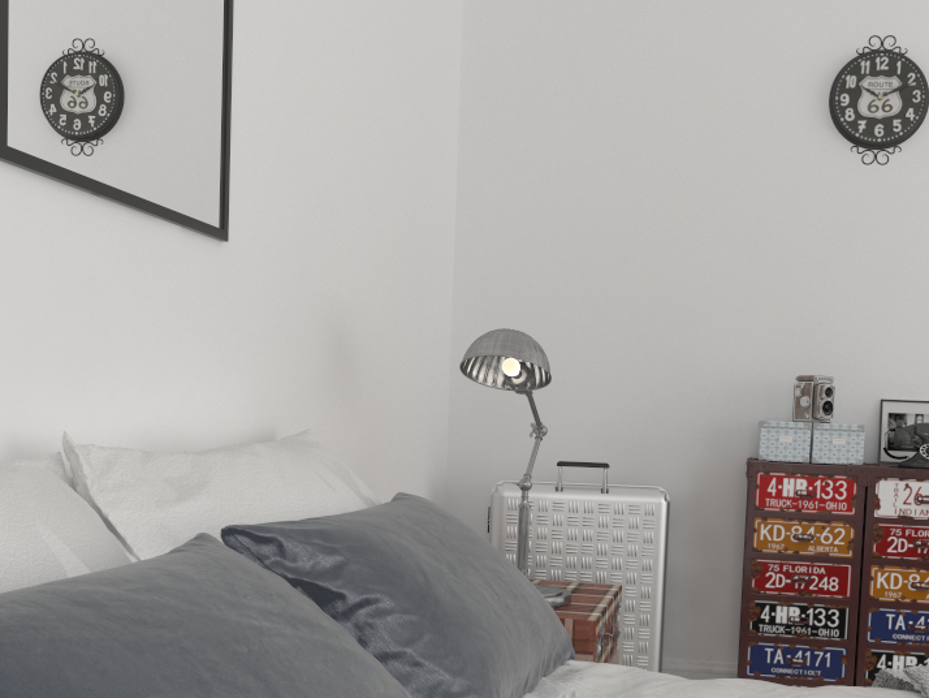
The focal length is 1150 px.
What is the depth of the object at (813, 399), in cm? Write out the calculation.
Edge pixels: (814, 375), (814, 421)
Actual size ≈ 15.0 cm
Size in pixels = 421 − 375 = 46 px
Distance from the camera = focal length × actual size / size in pixels = 1150 × 15.0 / 46 = 375.0 cm
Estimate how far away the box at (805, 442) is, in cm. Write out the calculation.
Edge pixels: (759, 440), (864, 445)
Actual size ≈ 35.0 cm
Size in pixels = √((864 − 759)² + (445 − 440)²) = 105 px
Distance from the camera = focal length × actual size / size in pixels = 1150 × 35.0 / 105 = 383.3 cm
